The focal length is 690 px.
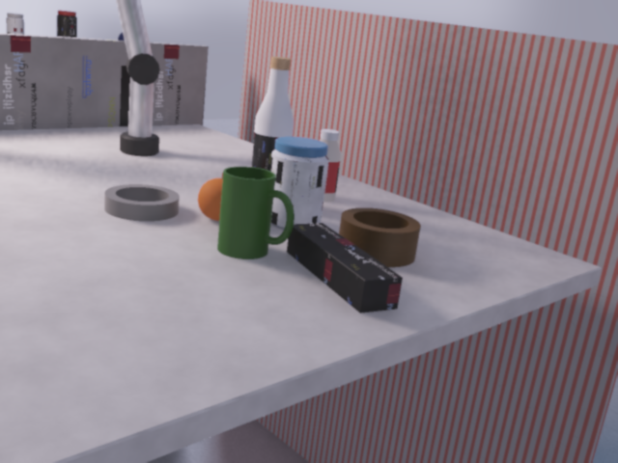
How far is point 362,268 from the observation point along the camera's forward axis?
77.7 centimetres

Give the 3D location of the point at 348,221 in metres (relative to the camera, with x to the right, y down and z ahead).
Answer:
(0.052, -0.013, 0.914)

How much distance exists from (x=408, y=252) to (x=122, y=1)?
0.720m

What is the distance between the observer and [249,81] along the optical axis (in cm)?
176.9

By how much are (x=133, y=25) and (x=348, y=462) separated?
1105mm

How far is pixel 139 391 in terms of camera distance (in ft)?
1.846

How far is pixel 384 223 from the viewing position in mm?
979

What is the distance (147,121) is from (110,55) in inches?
11.01

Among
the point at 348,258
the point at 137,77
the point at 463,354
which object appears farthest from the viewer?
the point at 463,354

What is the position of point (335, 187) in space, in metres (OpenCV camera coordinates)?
(0.045, -0.074, 1.175)

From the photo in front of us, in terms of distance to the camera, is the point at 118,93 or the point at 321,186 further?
the point at 118,93

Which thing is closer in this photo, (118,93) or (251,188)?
(251,188)

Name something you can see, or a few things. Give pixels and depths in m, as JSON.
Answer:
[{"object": "mug", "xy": [249, 213], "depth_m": 0.853}, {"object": "jar", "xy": [299, 178], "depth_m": 0.971}, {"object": "box", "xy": [345, 267], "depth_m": 0.780}]

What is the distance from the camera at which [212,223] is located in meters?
0.994

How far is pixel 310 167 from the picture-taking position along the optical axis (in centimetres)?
96.9

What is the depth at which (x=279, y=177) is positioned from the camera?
0.980 meters

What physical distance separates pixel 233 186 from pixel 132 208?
18.9 cm

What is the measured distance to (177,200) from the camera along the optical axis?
100.0 centimetres
